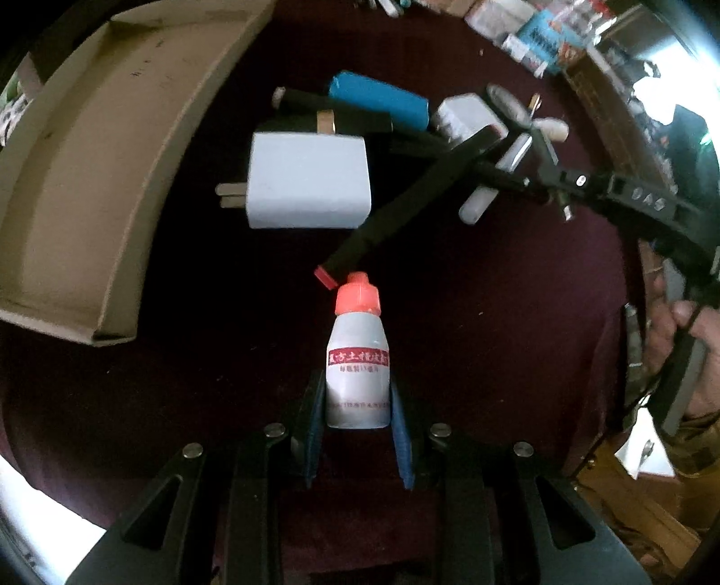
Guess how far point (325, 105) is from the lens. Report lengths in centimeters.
12.6

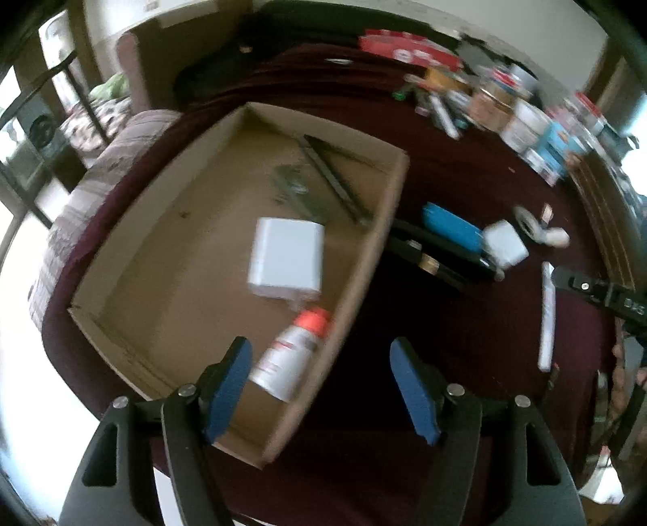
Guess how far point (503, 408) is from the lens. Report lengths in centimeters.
6.1

